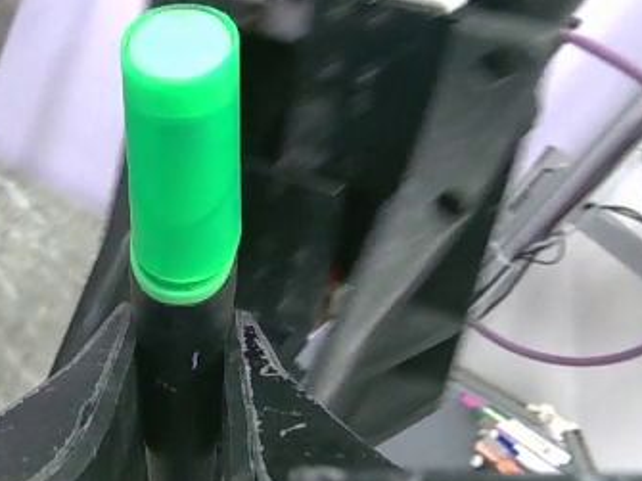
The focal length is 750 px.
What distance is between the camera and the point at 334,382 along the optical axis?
0.533 feet

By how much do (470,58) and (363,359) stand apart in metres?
0.073

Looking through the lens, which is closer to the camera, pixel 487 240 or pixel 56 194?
pixel 487 240

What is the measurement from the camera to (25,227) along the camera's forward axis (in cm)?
72.3

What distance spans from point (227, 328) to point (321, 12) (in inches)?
4.18

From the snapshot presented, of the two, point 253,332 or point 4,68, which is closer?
point 253,332

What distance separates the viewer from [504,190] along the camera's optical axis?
192mm

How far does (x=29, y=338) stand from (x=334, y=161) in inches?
19.29

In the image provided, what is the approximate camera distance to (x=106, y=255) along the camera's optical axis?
17.9cm

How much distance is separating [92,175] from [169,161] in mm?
797

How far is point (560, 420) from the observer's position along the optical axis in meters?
1.034

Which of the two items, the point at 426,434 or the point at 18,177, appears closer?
the point at 18,177

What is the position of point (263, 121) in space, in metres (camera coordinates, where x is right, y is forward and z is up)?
(-0.016, 0.211, 0.033)

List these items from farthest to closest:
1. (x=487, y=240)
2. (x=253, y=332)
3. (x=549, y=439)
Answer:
(x=549, y=439), (x=487, y=240), (x=253, y=332)

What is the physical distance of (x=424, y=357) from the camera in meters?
0.205

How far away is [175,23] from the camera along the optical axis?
3.69 inches

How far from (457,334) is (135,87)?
13.9cm

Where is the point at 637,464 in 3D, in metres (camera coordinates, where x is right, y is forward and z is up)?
(0.447, 1.134, -0.320)

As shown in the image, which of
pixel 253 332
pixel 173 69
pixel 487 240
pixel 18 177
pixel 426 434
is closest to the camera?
pixel 173 69

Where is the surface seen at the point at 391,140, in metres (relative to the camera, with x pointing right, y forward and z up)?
(0.018, 0.199, 0.026)

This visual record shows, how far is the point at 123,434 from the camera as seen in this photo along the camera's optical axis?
0.306ft

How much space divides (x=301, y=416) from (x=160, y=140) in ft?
0.125

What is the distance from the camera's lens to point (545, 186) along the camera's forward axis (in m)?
0.841
